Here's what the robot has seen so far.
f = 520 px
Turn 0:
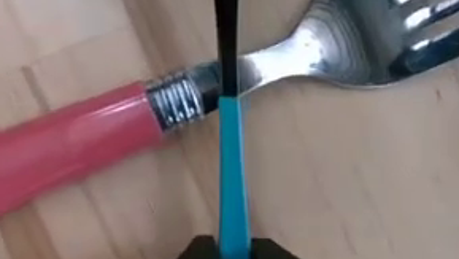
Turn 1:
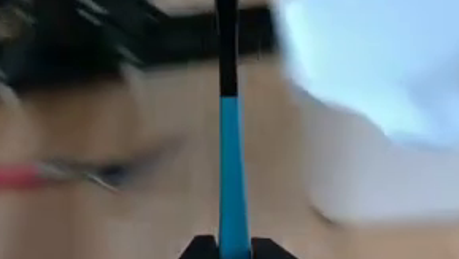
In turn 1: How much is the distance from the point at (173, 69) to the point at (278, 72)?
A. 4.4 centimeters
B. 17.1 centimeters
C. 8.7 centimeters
C
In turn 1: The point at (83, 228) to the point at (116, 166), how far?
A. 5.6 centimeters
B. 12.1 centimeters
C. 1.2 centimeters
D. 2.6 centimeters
A
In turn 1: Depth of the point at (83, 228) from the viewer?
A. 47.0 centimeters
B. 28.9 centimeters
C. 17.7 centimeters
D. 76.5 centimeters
B
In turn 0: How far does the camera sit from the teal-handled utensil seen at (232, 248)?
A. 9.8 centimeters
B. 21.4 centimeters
A
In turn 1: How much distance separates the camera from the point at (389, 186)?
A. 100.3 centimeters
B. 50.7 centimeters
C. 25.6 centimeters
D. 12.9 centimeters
C
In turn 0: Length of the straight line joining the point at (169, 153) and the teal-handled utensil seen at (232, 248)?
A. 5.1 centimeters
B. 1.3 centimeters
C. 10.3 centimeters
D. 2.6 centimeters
D
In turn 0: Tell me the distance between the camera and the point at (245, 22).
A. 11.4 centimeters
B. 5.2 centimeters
A
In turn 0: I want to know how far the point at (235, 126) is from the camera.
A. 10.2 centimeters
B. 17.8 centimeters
A
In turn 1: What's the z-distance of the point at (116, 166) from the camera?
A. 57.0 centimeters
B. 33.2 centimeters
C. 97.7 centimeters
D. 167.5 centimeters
B
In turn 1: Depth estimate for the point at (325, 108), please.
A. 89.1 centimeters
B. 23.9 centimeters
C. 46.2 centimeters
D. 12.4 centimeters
B
